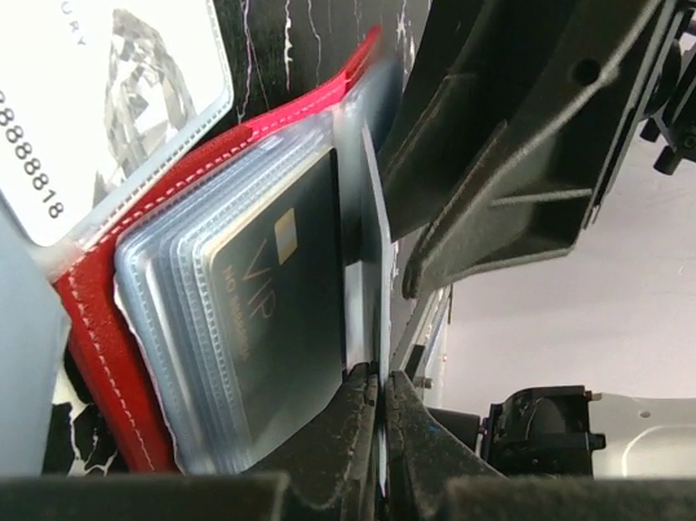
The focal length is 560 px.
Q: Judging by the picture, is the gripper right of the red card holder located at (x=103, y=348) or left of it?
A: Right
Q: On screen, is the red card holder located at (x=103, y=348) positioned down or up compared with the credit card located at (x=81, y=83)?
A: Down
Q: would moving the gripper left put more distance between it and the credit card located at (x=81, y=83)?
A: No
